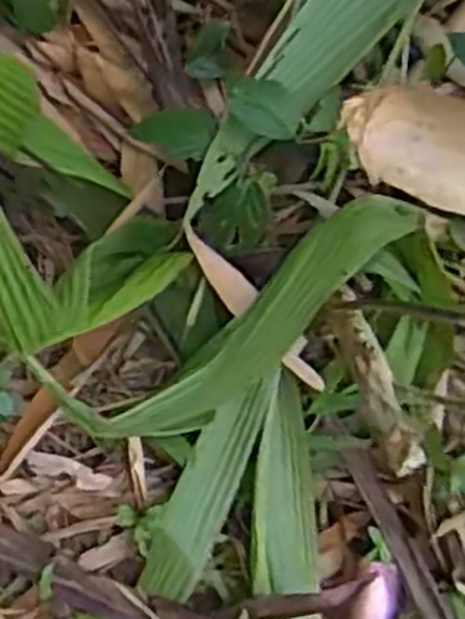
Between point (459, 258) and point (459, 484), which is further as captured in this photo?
point (459, 258)

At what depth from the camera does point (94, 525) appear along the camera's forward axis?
36.13 inches

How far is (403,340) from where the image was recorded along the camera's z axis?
85.3 cm

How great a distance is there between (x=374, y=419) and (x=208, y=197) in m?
0.22

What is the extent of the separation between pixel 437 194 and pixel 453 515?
0.31 metres

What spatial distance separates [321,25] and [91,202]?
0.25 meters

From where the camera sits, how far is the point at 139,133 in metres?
0.76

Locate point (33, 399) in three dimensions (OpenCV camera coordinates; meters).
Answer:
(-0.197, 0.088, 0.893)

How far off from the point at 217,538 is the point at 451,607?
0.23m

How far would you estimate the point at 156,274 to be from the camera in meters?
0.74

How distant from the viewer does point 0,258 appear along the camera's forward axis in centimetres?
51.8

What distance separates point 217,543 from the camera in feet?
3.07

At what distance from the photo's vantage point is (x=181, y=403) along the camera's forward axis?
75.3 cm

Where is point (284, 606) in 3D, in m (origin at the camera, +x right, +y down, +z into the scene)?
(0.045, 0.270, 0.867)

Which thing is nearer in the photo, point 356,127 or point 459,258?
point 356,127

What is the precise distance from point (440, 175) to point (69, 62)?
1.188ft

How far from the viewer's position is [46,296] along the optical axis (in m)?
0.53

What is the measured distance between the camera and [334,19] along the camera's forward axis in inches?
29.36

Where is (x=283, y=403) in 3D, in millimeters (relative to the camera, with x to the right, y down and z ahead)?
(49, 92, 927)

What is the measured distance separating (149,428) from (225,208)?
0.641ft
